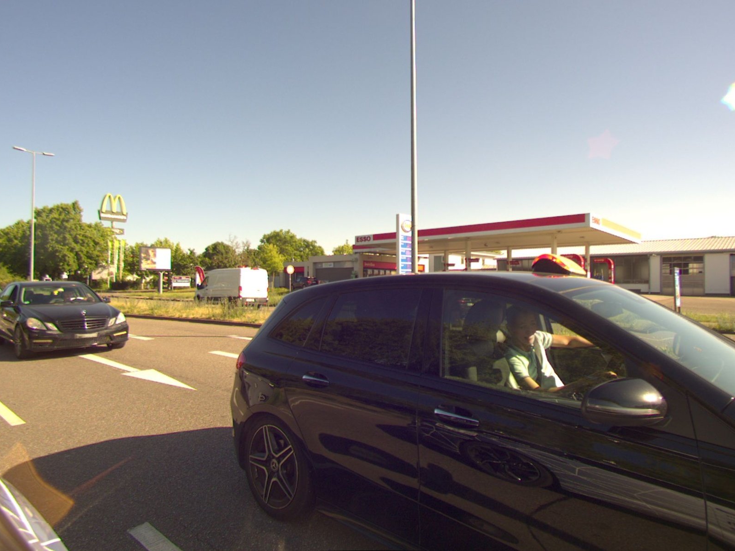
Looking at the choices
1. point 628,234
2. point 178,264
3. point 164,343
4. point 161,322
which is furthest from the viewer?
point 178,264

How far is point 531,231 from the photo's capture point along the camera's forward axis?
1370 inches

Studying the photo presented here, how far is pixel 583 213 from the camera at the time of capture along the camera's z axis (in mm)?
32205

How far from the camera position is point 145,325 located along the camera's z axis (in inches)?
622

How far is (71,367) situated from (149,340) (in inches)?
140

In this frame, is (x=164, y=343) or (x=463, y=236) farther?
(x=463, y=236)

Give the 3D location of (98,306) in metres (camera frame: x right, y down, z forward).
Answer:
(-5.87, 0.65, 10.18)

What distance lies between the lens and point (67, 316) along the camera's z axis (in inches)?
360

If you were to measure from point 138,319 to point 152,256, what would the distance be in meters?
41.7

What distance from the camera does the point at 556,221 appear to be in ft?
110

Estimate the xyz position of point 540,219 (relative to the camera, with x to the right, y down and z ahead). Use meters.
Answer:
(13.12, -4.15, 34.27)

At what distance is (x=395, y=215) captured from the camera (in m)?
32.7

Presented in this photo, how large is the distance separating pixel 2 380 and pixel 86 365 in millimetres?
1277

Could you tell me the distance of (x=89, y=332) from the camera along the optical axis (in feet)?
30.6

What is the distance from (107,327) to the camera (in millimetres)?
9683

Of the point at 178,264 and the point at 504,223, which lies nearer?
the point at 504,223

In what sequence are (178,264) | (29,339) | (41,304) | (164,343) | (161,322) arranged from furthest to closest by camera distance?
1. (178,264)
2. (161,322)
3. (164,343)
4. (41,304)
5. (29,339)

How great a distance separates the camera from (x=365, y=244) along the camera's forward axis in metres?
46.5

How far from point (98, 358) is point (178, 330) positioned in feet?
16.3

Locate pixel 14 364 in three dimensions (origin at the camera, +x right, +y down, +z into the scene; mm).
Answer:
(-6347, 1565, 8414)

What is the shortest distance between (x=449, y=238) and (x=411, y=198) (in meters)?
29.1

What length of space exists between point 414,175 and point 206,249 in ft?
224

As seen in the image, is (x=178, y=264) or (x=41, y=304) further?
(x=178, y=264)
